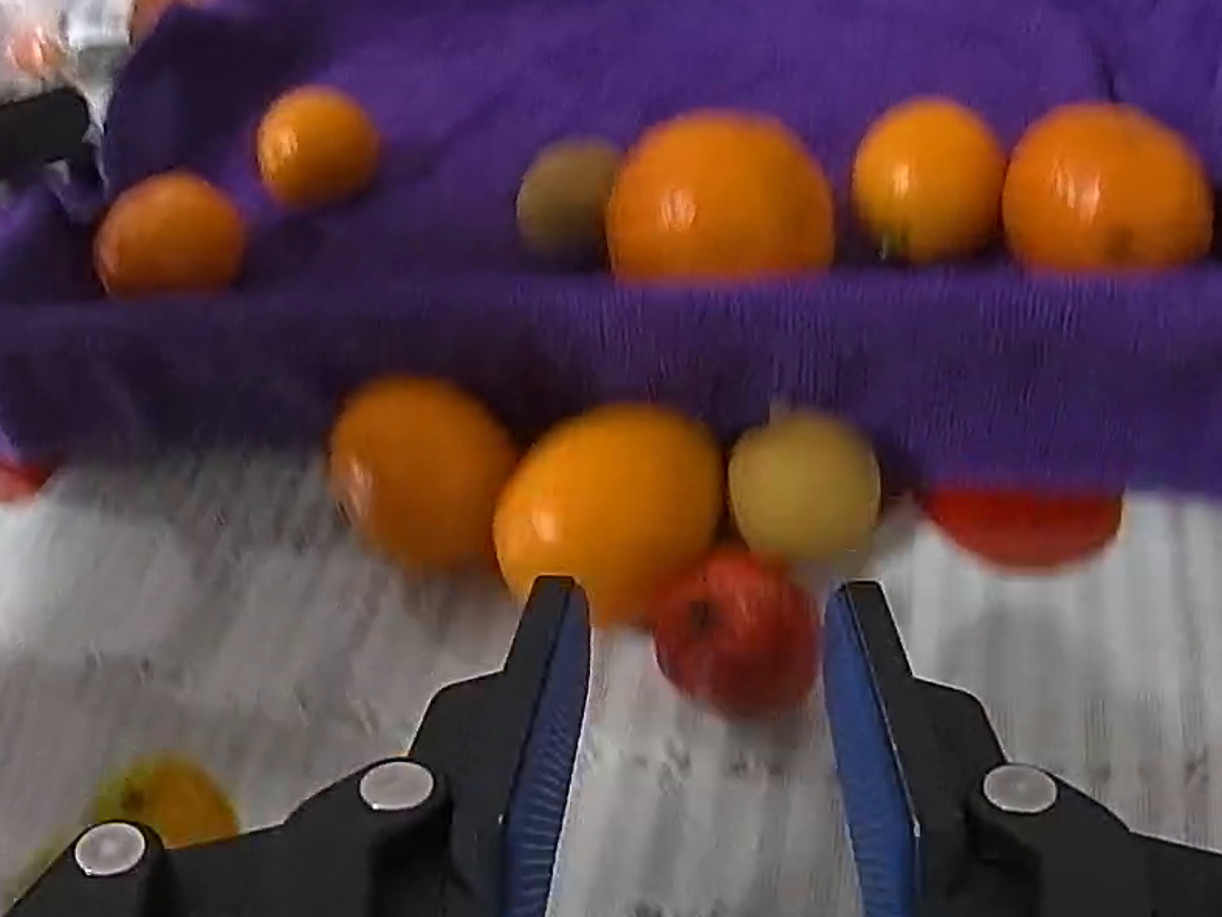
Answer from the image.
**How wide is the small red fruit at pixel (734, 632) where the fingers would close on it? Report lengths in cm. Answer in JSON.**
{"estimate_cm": 2.4}

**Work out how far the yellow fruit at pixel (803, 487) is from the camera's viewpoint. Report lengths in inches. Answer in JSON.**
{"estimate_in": 5.8}

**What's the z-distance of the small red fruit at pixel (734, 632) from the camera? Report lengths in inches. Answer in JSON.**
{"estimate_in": 5.1}

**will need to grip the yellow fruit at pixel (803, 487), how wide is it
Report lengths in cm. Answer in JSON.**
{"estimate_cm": 2.4}

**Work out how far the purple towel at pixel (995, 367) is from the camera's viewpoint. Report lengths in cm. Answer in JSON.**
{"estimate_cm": 14.6}

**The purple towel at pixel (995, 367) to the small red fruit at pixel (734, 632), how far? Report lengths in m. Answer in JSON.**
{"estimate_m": 0.058}

